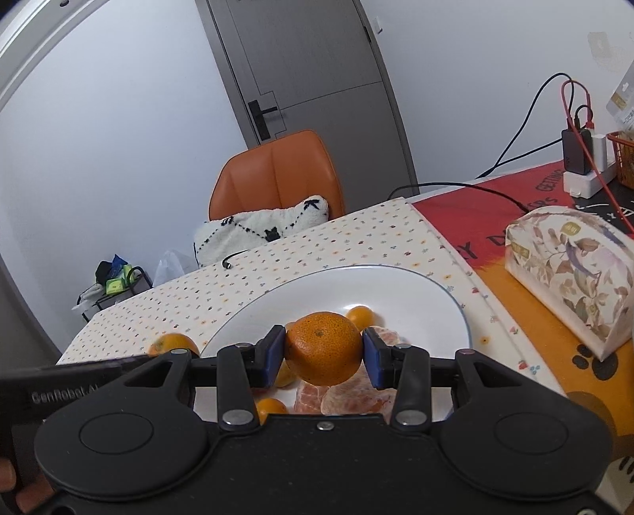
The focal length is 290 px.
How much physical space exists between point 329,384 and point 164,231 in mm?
1919

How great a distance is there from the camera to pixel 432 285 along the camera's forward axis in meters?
0.216

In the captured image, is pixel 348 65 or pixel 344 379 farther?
pixel 348 65

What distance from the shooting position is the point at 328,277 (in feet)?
0.921

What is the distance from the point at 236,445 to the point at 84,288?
2.593m

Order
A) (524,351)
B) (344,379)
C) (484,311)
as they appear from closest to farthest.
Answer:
(344,379)
(524,351)
(484,311)

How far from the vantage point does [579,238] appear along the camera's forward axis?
15.1 cm

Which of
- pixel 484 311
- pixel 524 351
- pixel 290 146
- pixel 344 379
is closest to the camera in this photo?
pixel 344 379

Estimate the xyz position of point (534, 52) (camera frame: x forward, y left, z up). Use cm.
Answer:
(45.1, -52.1, 52.3)

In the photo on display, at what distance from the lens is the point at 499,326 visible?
19.5 cm

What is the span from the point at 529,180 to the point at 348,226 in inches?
13.19

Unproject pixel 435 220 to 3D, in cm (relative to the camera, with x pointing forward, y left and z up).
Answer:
(39.6, -15.5, 5.9)

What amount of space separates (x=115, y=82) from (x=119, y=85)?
0.041 metres

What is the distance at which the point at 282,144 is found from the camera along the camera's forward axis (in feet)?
2.993

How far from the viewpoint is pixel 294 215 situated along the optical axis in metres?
0.826

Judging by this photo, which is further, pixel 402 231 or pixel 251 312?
pixel 402 231

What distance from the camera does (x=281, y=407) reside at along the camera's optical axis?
0.177 m

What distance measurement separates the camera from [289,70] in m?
1.394

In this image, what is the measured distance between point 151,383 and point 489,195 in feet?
1.566

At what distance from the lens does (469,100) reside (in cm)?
86.0

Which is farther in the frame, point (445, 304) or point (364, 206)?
point (364, 206)

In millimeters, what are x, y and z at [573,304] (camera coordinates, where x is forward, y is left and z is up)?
(156, -179, -30)

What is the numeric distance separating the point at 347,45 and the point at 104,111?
1559 millimetres
